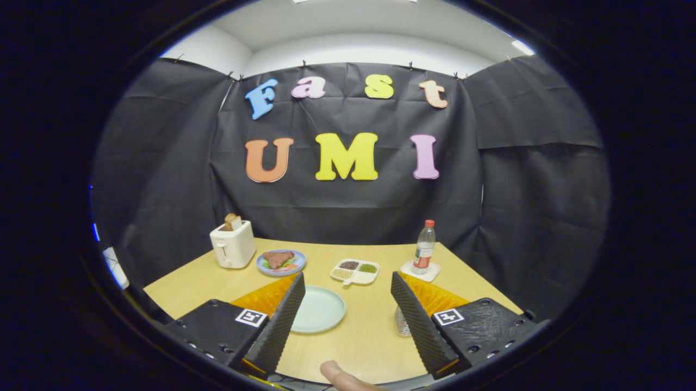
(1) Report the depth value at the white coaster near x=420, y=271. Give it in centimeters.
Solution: 53 centimeters.
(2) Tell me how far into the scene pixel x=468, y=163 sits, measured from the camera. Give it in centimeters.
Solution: 93 centimeters.
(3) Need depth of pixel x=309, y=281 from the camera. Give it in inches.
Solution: 21 inches.
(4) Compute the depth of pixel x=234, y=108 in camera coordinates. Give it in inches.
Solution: 34 inches.
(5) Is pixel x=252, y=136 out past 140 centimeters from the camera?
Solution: No.
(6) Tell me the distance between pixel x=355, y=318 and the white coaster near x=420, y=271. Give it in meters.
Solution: 0.30 meters.
